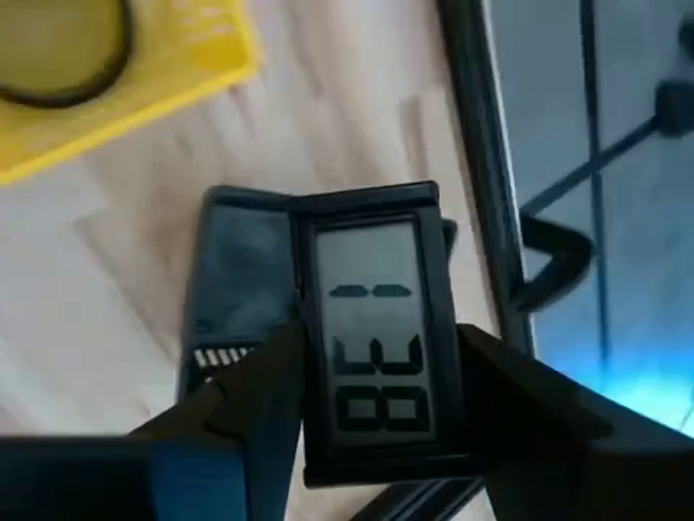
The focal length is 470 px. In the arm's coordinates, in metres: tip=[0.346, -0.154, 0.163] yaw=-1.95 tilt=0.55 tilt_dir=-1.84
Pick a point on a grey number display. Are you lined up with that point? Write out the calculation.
Grey number display: pixel (370, 313)
Spot straight below the gripper: (381, 342)
Offset right in the image ~ -0.008 m
Offset up in the image ~ 0.011 m
Image right, in the arm's axes = (cos(yaw), sin(yaw)) = (cos(-1.95), sin(-1.95)) = (-0.370, -0.929)
Image up, in the arm's axes = (-sin(yaw), cos(yaw)) = (0.929, -0.370)
Move = offset right * image right + offset up * image up = -0.008 * (-0.370, -0.929) + 0.011 * (0.929, -0.370) = (0.013, 0.003) m
Target = tip + move = (0.346, -0.154) + (0.013, 0.003) = (0.359, -0.151) m
Distance to move = sqrt(0.013**2 + 0.003**2) = 0.013 m
Lined up (within 0.02 m)? 0.013 < 0.02, so yes
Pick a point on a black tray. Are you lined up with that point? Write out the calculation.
Black tray: pixel (234, 275)
Spot straight below the gripper: (381, 342)
Offset right in the image ~ 0.010 m, after correcting for the viewing angle (in raw pixels, the point is left of the landing spot)
Offset up in the image ~ -0.025 m, after correcting for the viewing angle (in raw pixels, the point is above the landing spot)
Image right, in the arm's axes = (cos(yaw), sin(yaw)) = (cos(-1.95), sin(-1.95)) = (-0.370, -0.929)
Image up, in the arm's axes = (-sin(yaw), cos(yaw)) = (0.929, -0.370)
Move = offset right * image right + offset up * image up = 0.010 * (-0.370, -0.929) + (-0.025) * (0.929, -0.370) = (-0.027, 0.000) m
Target = tip + move = (0.346, -0.154) + (-0.027, 0.000) = (0.319, -0.154) m
Distance to move = sqrt((-0.027)**2 + 0.000**2) = 0.027 m
Lined up (within 0.02 m)? 0.027 >= 0.02, so no
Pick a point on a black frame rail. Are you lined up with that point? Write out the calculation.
Black frame rail: pixel (487, 159)
Spot straight below the gripper: (381, 342)
Offset right in the image ~ 0.218 m
Offset up in the image ~ 0.019 m
Image right, in the arm's axes = (cos(yaw), sin(yaw)) = (cos(-1.95), sin(-1.95)) = (-0.370, -0.929)
Image up, in the arm's axes = (-sin(yaw), cos(yaw)) = (0.929, -0.370)
Move = offset right * image right + offset up * image up = 0.218 * (-0.370, -0.929) + 0.019 * (0.929, -0.370) = (-0.063, -0.210) m
Target = tip + move = (0.346, -0.154) + (-0.063, -0.210) = (0.283, -0.364) m
Distance to move = sqrt((-0.063)**2 + (-0.210)**2) = 0.219 m
Lined up (within 0.02 m)? 0.219 >= 0.02, so no
